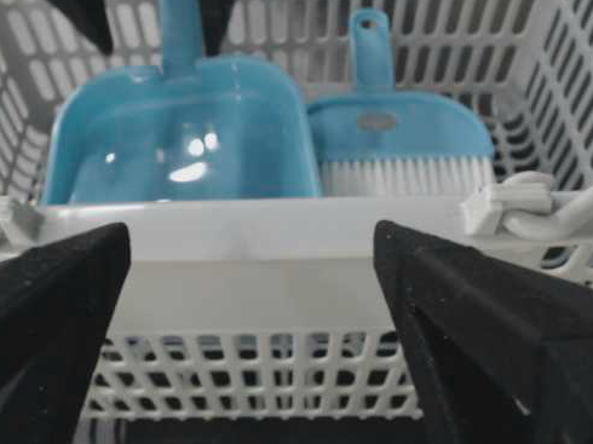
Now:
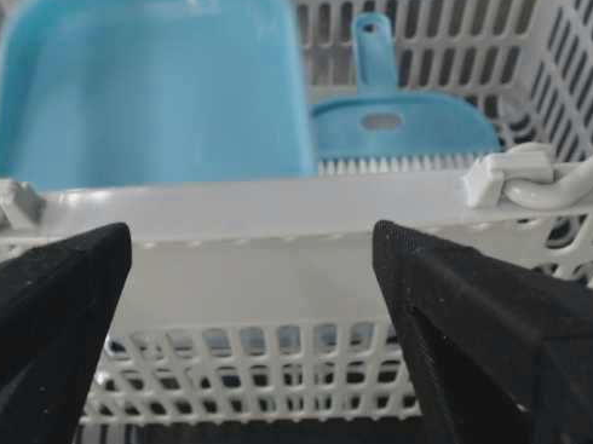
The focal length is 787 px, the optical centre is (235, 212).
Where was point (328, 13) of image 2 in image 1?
[325, 7]
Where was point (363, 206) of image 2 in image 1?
[362, 229]
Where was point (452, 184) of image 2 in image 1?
[450, 211]
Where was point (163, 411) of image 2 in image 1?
[154, 408]
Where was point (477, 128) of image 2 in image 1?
[471, 130]
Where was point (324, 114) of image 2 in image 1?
[321, 111]
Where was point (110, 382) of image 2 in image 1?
[99, 379]
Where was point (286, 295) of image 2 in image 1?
[281, 306]
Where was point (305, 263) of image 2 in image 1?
[301, 277]
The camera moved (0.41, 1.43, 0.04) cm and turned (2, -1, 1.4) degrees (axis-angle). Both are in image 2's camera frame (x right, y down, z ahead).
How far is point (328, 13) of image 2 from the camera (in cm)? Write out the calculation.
Match in image 1: (325, 7)
Lens distortion: small
Without the rotation = (325, 7) rotated by (-2, 1, -1.4) degrees = (333, 33)
Parallax in y = 33 - 13 = 20 px
Pixels from centre = 33 - 212 = -179 px
Depth = (focal length * move down - pixels from centre * move ahead) / parallax = (787 * 1.43 - (-179) * 0.04) / 20 = (1125.41 - (-7.16)) / 20 = 1132.57 / 20 = 56.6 cm
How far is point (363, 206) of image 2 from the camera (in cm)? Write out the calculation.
Match in image 1: (362, 229)
Lens distortion: small
Without the rotation = (362, 229) rotated by (-2, 1, -1.4) degrees = (377, 253)
Parallax in y = 253 - 206 = 47 px
Pixels from centre = 253 - 212 = 41 px
Depth = (focal length * move down - pixels from centre * move ahead) / parallax = (787 * 1.43 - 41 * 0.04) / 47 = (1125.41 - 1.64) / 47 = 1123.77 / 47 = 23.9 cm
